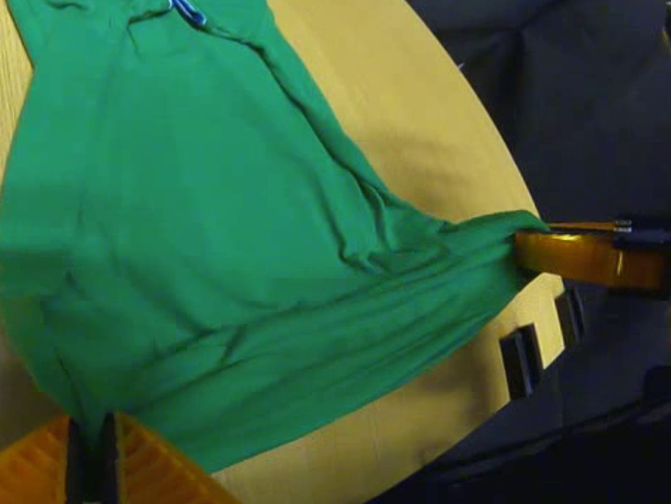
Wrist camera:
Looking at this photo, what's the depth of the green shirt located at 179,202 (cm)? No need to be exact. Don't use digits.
Twenty-four centimetres
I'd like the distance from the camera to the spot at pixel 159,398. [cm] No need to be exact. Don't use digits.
Nineteen centimetres
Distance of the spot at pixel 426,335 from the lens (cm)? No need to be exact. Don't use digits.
Thirty-two centimetres
